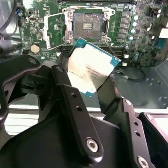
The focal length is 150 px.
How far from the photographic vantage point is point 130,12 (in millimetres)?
293

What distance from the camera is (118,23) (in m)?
0.30

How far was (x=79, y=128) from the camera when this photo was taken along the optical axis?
0.219 ft

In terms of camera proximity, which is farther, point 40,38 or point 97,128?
point 40,38

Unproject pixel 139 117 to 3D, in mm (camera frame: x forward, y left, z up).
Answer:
(118, -43, -26)

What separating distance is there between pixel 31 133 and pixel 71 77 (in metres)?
0.09

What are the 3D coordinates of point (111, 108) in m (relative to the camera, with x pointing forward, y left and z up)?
(0.130, -0.023, -0.021)

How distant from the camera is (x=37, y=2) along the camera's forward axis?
27.6 centimetres

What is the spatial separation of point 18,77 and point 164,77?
0.27 metres

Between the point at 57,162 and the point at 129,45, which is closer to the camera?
the point at 57,162

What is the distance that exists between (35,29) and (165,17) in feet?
0.84

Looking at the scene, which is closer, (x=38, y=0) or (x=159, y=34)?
(x=38, y=0)

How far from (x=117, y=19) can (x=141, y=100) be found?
16.3 cm

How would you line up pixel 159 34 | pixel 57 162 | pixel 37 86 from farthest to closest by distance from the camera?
pixel 159 34, pixel 37 86, pixel 57 162

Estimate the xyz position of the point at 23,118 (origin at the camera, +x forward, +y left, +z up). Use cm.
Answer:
(24.8, 10.3, -5.8)

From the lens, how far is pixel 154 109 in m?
0.24

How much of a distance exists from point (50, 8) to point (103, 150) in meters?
0.28

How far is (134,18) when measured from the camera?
0.29m

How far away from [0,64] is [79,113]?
5.3cm

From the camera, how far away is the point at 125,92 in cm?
29.2

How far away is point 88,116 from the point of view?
7.8 centimetres

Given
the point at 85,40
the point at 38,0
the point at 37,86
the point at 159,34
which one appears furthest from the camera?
the point at 159,34

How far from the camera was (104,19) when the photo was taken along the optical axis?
0.30 meters
